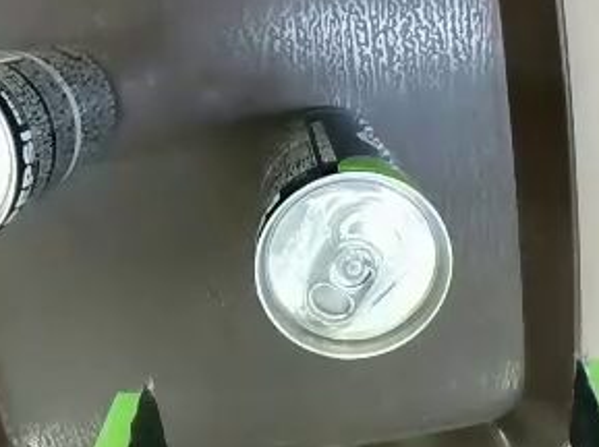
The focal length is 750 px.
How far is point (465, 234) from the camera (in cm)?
31.8
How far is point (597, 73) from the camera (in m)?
0.309
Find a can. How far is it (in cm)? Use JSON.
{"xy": [355, 255], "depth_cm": 19.1}
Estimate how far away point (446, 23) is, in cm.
29.9
